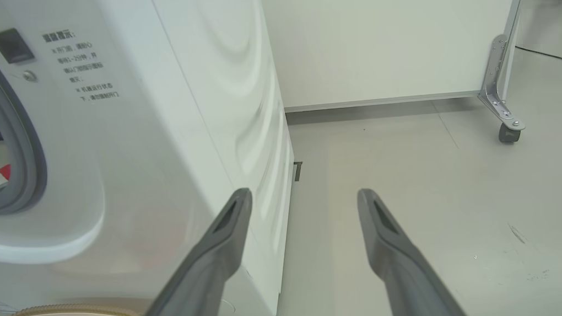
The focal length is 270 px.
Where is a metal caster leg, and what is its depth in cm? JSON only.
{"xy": [512, 126], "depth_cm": 69.8}
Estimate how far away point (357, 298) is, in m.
0.502
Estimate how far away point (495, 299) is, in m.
0.456
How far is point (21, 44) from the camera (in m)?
0.189
